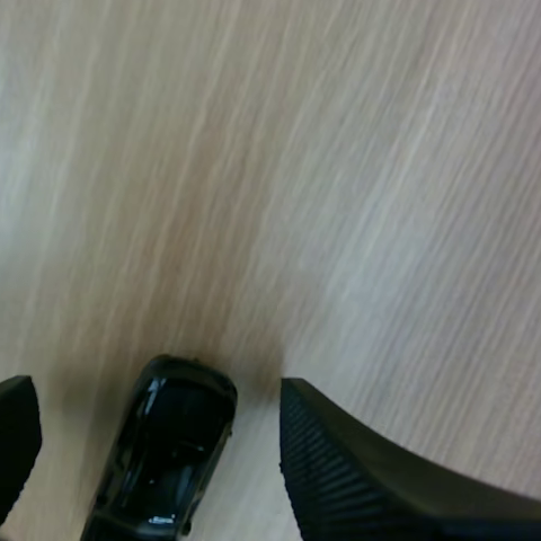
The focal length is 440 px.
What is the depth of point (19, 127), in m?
0.113
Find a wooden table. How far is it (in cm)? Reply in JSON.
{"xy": [184, 169], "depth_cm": 11.7}
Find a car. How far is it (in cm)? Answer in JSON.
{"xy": [166, 450], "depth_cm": 11.1}
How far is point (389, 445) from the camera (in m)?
0.077
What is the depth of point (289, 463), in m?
0.107
